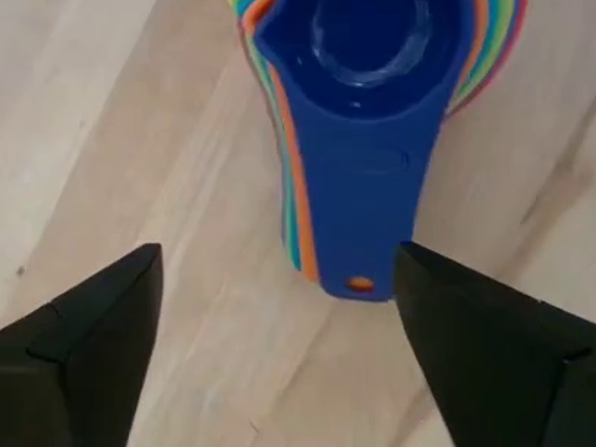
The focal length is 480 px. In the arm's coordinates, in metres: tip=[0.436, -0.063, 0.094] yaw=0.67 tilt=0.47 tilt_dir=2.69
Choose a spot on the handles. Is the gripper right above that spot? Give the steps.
Handles: pixel (355, 219)
Spot straight below the gripper: (305, 253)
Gap right in the picture ≈ 0.017 m
Gap up in the picture ≈ 0.012 m
Picture right, in the arm's axes = (cos(yaw), sin(yaw)) = (cos(0.67), sin(0.67)) = (0.784, 0.621)
Picture up, in the arm's axes = (-sin(yaw), cos(yaw)) = (-0.621, 0.784)
Move = gap right · picture right + gap up · picture up = 0.017 · (0.784, 0.621) + 0.012 · (-0.621, 0.784) = (0.006, 0.020) m
New position = tip + move = (0.436, -0.063) + (0.006, 0.020) = (0.442, -0.043) m
Length of the move = √(0.006² + 0.020²) = 0.021 m
Lined up (within 0.02 m)? 0.021 ≥ 0.02, so no
